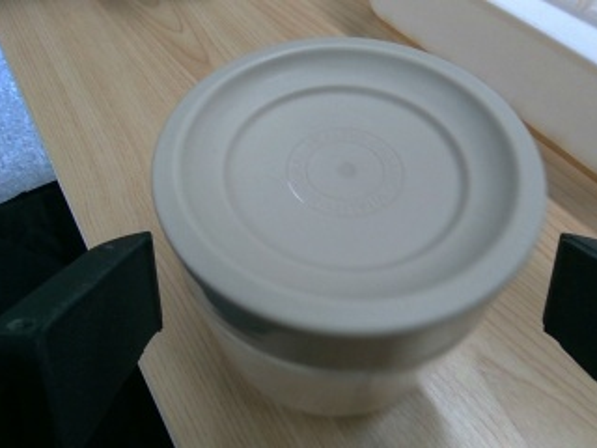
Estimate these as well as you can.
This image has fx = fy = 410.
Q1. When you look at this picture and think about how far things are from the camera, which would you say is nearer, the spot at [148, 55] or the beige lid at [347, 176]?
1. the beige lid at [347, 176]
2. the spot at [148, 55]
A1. 1

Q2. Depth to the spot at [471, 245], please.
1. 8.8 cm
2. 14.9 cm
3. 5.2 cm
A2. 1

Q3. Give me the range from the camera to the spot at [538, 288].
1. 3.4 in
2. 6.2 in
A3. 2

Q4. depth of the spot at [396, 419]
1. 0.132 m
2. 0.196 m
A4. 1

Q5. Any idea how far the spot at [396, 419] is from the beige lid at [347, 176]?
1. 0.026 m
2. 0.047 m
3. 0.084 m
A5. 3

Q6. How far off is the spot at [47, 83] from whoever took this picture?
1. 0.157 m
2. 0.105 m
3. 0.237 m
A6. 3

